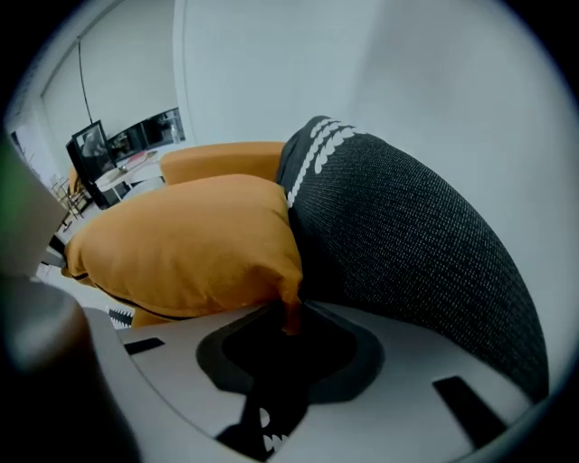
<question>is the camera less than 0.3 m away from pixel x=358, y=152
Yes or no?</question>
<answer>yes</answer>
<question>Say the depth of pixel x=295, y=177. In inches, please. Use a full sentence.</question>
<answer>In camera coordinates, pixel x=295, y=177 has a depth of 9.8 in.</answer>
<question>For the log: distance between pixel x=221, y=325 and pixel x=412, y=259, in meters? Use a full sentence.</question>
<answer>A string stretched from pixel x=221, y=325 to pixel x=412, y=259 would measure 0.119 m.</answer>
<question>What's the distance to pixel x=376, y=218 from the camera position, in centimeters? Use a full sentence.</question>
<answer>The camera sees pixel x=376, y=218 at a depth of 9.6 cm.</answer>
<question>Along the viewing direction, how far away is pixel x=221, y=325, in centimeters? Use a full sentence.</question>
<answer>Pixel x=221, y=325 is at a depth of 6.1 cm.</answer>
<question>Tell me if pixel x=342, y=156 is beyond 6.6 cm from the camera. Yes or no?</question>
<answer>yes</answer>
